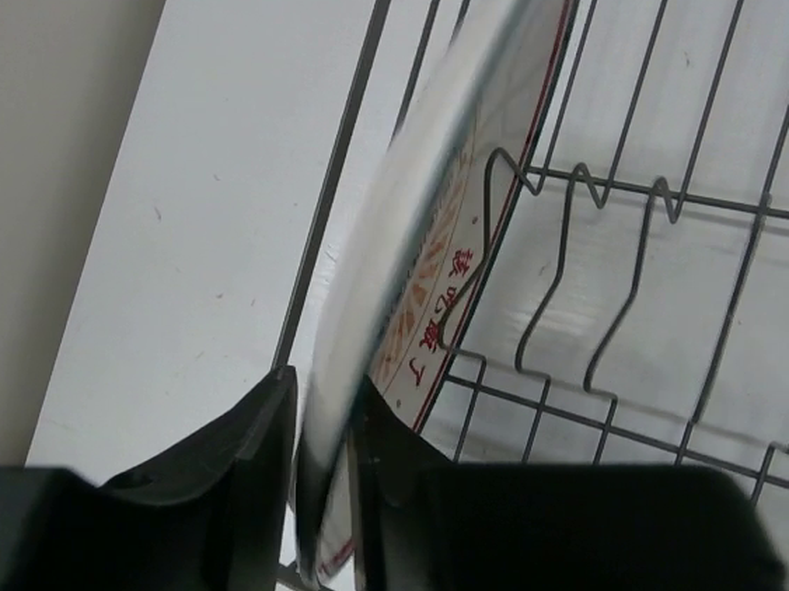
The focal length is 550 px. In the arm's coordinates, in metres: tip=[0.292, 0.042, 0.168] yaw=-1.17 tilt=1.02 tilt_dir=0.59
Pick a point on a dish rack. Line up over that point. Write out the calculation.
Dish rack: at (625, 339)
Going straight down, the gripper lands at: (418, 382)
Gap right in the image ~ 0.103 m
Gap up in the image ~ 0.022 m
Image right, in the arm's axes = (cos(yaw), sin(yaw)) = (cos(-1.17), sin(-1.17)) = (0.390, -0.921)
Image up, in the arm's axes = (-sin(yaw), cos(yaw)) = (0.921, 0.390)
Move = gap right * image right + gap up * image up = 0.103 * (0.390, -0.921) + 0.022 * (0.921, 0.390) = (0.060, -0.086) m
Goal = tip + move = (0.292, 0.042) + (0.060, -0.086) = (0.352, -0.044) m
Length of the move = sqrt(0.060**2 + (-0.086)**2) = 0.105 m
Lined up before the move (within 0.02 m)? 0.105 >= 0.02, so no
